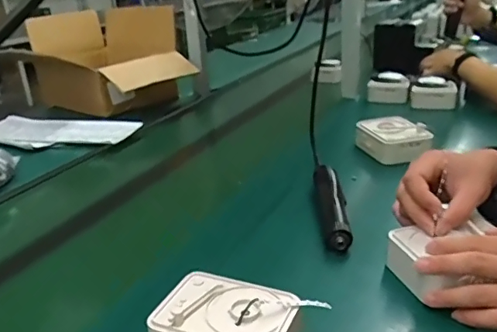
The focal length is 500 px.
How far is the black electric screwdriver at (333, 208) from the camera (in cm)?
72.6
